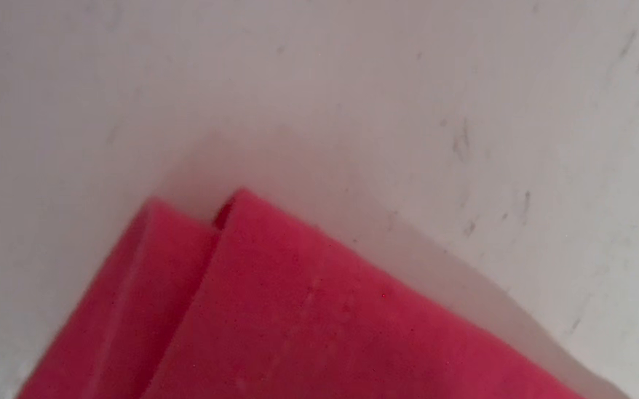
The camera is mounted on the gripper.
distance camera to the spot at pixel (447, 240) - 4 inches
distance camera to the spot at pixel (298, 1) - 3 inches
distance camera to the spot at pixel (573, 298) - 4 inches
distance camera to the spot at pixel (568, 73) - 4 inches
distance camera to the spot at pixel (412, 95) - 3 inches
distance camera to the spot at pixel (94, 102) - 3 inches
